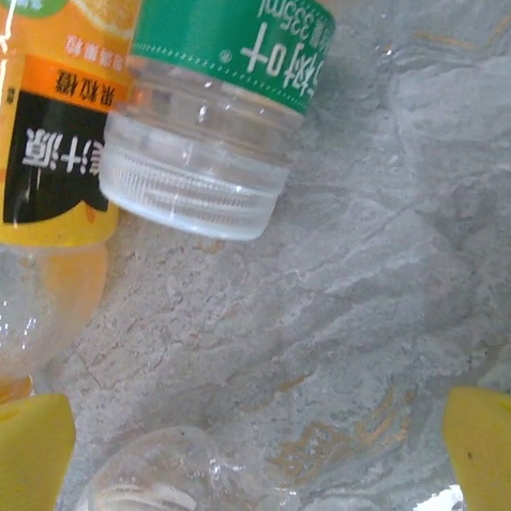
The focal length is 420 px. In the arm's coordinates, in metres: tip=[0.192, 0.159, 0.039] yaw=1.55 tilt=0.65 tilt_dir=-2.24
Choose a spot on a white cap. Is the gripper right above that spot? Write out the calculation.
White cap: pixel (190, 184)
Where the gripper would land: (309, 374)
Gap right in the picture ≈ -0.005 m
Gap up in the picture ≈ 0.050 m
Picture right, in the arm's axes = (cos(yaw), sin(yaw)) = (cos(1.55), sin(1.55)) = (0.021, 1.000)
Picture up, in the arm's axes = (-sin(yaw), cos(yaw)) = (-1.000, 0.021)
Move = gap right × picture right + gap up × picture up = -0.005 × (0.021, 1.000) + 0.050 × (-1.000, 0.021) = (-0.050, -0.004) m
Goal = tip + move = (0.192, 0.159) + (-0.050, -0.004) = (0.142, 0.155) m
Distance to move = √((-0.050)² + (-0.004)²) = 0.050 m
Lined up (within 0.02 m)? 0.050 ≥ 0.02, so no
